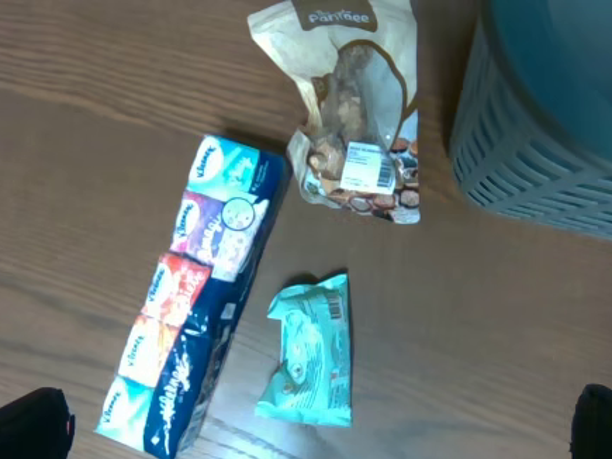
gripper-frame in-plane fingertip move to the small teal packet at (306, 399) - Right by 1.6 cm, down by 19.8 cm
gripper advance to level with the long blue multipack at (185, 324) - 23.1 cm
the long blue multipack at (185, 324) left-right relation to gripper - Left
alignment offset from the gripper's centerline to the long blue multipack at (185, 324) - Left by 8.1 cm, down by 13.9 cm
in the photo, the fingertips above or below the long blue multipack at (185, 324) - Below
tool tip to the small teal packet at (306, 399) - 28.9 cm
